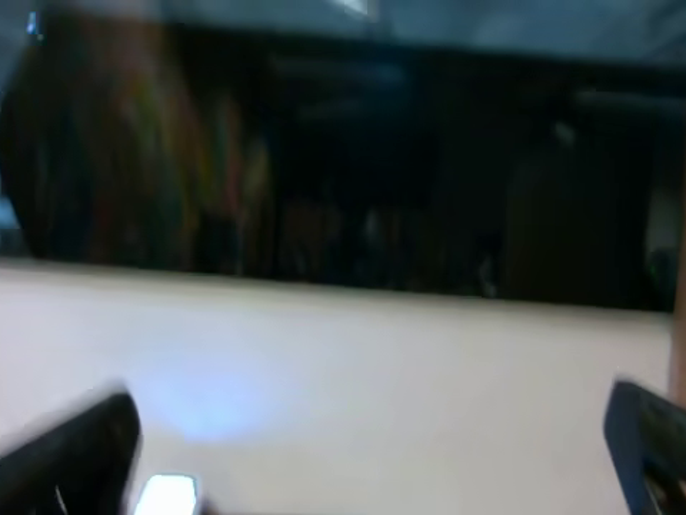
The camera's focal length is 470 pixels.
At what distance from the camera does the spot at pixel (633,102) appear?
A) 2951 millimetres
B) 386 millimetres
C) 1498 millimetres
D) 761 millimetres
D) 761 millimetres
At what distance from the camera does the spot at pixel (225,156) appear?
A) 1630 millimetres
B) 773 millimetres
B) 773 millimetres
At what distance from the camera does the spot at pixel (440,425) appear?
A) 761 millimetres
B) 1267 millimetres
A) 761 millimetres
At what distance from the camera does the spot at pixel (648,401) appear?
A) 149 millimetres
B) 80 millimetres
B) 80 millimetres
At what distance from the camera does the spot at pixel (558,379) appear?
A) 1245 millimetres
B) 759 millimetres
B) 759 millimetres
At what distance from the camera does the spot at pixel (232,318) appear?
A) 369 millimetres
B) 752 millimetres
B) 752 millimetres
